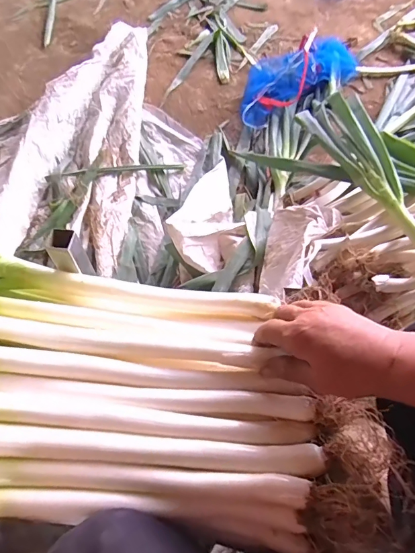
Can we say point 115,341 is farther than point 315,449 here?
Yes

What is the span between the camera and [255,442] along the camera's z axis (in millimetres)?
340

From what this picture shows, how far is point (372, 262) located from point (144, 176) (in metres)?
0.585

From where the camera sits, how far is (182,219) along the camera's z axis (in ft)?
2.596

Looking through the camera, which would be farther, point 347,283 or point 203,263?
point 203,263

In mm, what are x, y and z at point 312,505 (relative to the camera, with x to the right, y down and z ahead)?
(78, 171, 295)

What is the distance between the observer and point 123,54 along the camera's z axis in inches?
46.57

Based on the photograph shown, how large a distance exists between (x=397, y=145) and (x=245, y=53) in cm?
70.2

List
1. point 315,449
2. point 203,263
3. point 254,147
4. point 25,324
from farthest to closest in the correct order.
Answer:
1. point 254,147
2. point 203,263
3. point 25,324
4. point 315,449

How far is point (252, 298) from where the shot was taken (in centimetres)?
41.7

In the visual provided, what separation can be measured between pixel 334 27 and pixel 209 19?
1.382 feet

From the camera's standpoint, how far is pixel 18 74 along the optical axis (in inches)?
49.01

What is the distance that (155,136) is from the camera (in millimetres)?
1068

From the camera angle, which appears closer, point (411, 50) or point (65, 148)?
point (65, 148)

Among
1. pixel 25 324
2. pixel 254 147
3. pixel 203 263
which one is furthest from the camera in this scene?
pixel 254 147

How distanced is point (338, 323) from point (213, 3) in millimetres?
1502

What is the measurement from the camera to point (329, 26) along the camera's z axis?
1.337 metres

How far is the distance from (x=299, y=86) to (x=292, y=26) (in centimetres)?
43.7

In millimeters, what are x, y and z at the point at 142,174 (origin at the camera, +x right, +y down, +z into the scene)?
(-163, -255, 990)

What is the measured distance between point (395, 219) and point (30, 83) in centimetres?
112.9

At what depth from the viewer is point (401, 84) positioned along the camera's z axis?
1.153m

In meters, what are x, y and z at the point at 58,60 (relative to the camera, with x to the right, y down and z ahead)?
(-0.480, -0.696, 1.269)

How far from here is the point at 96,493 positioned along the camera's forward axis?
12.62 inches
